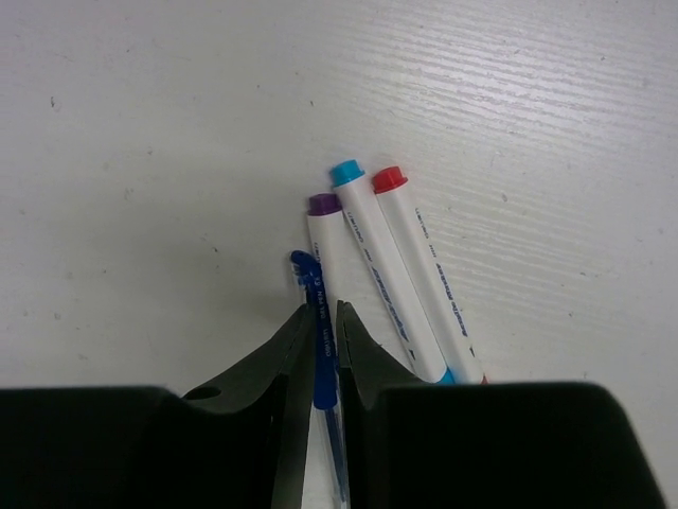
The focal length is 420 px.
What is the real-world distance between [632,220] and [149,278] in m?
0.189

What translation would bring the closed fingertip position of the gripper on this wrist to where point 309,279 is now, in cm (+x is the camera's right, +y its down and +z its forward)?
(-0.7, -1.1, 1.3)

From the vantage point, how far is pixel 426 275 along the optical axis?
0.155 metres

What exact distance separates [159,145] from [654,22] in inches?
7.10

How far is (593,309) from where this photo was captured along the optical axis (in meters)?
0.167

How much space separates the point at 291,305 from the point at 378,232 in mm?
47

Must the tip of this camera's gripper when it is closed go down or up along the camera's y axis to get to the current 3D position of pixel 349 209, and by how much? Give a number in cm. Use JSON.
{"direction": "up", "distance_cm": 3.7}

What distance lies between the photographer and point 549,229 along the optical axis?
0.160 m

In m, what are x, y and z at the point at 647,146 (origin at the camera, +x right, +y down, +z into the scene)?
(0.113, -0.041, 0.152)

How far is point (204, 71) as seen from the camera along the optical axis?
148mm

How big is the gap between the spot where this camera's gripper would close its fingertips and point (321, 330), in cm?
2.1

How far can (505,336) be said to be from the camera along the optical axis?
6.69 inches

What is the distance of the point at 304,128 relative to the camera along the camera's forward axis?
0.501 ft

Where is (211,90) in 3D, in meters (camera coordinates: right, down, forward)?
(-0.047, -0.060, 0.150)

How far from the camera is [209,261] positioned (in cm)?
16.4

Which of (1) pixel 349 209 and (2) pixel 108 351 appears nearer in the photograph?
(1) pixel 349 209

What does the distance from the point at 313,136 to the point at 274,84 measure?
0.022 meters

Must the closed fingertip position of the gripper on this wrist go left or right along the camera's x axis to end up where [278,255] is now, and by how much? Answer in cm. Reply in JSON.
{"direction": "left", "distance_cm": 1.9}

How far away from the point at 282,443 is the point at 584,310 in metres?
0.141

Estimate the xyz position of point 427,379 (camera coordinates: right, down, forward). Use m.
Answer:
(0.034, 0.048, 0.166)

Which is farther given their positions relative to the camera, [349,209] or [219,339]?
[219,339]

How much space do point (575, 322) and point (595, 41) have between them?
0.105m

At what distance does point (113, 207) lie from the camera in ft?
0.524

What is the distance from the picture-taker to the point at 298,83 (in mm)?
149

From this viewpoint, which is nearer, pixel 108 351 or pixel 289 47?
pixel 289 47
